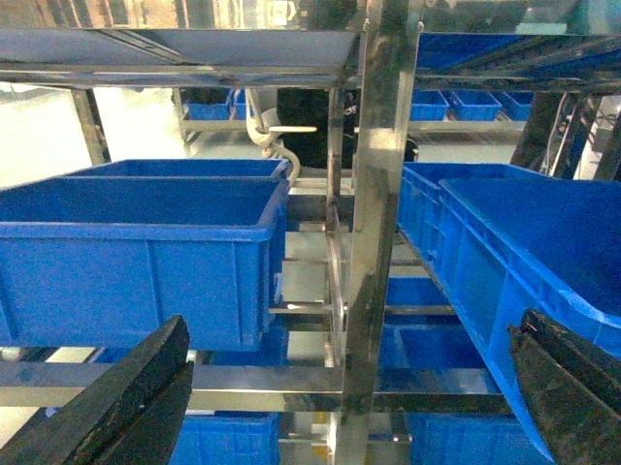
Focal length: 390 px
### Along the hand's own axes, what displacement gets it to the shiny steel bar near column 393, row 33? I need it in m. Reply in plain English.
Move the gripper 0.044 metres to the right, 0.059 metres up and 0.232 metres forward.

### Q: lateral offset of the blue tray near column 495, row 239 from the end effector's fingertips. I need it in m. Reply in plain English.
Close to 0.202 metres to the right.

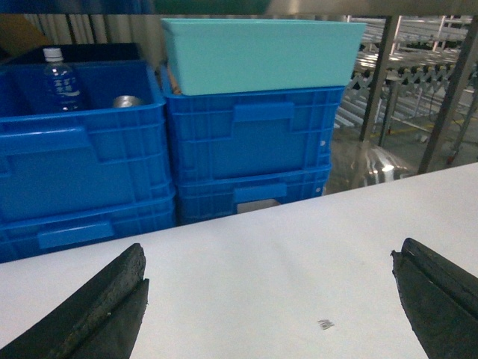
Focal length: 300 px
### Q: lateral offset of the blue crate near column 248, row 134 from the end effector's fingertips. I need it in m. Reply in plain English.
Close to 0.001 metres to the left.

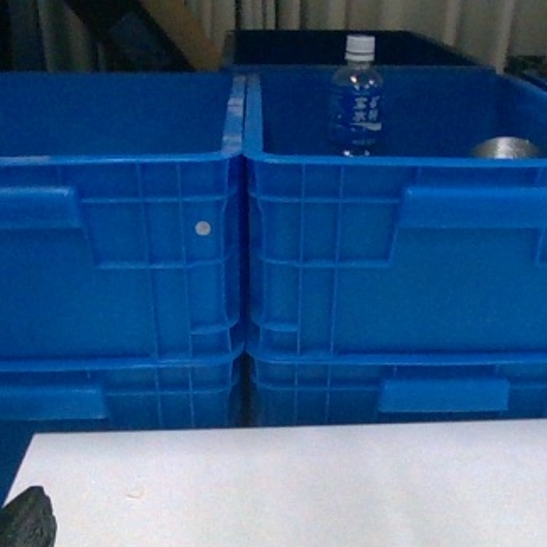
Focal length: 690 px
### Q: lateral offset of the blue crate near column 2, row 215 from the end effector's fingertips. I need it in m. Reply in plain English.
Close to 0.187 metres to the left.

